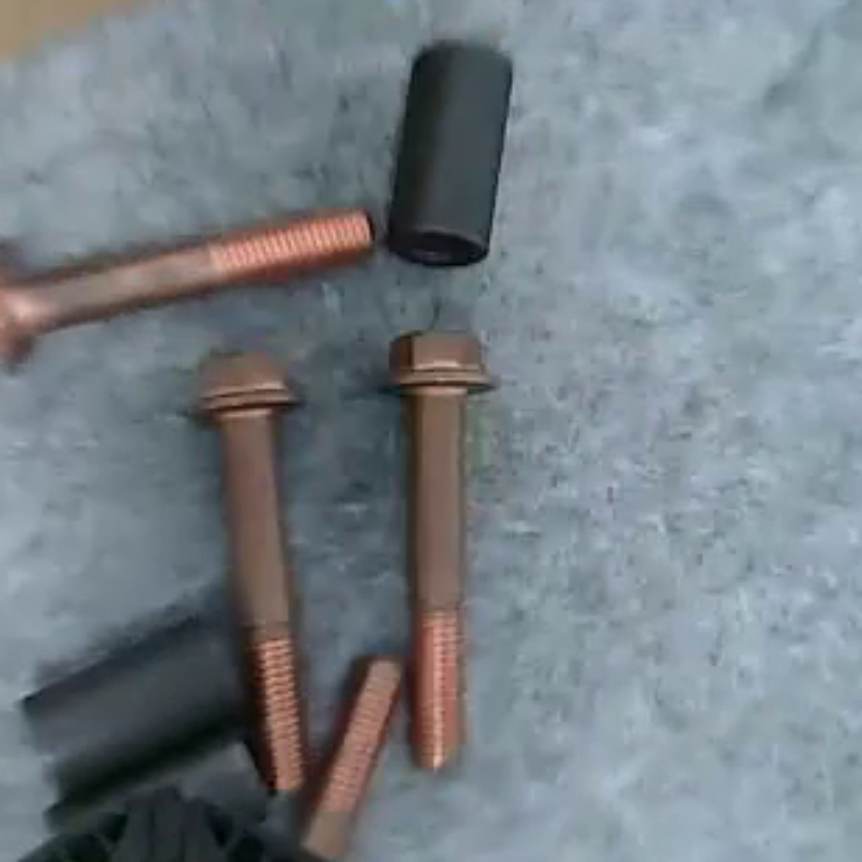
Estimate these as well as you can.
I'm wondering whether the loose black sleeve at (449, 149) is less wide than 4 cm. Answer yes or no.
Yes
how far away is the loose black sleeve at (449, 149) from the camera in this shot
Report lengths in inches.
About 8.5 in
